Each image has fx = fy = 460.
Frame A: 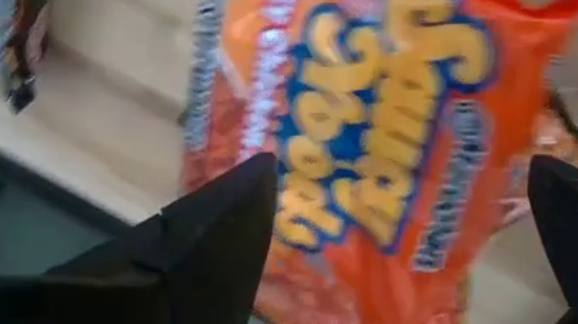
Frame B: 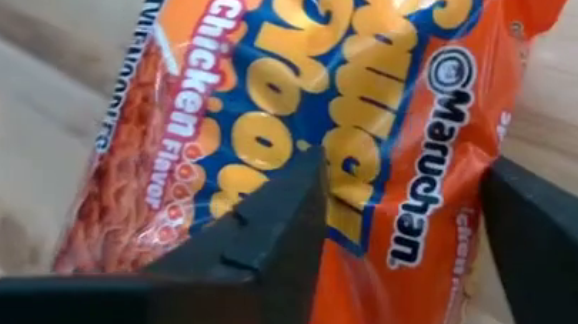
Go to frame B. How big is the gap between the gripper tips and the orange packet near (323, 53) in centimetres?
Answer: 3.5 centimetres
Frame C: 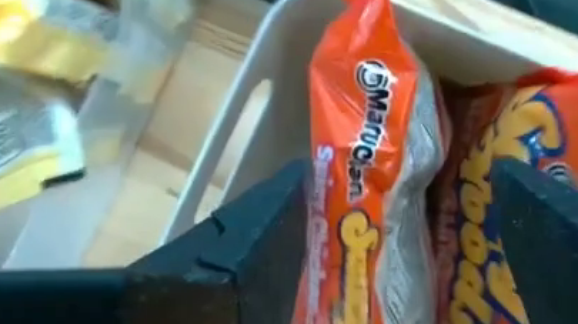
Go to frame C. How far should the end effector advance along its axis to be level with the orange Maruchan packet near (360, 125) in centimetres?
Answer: 0.8 centimetres
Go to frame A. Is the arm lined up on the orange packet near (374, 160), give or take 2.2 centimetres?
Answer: yes
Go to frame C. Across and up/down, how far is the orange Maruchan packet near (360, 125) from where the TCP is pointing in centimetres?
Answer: left by 1.1 centimetres; up by 1.0 centimetres
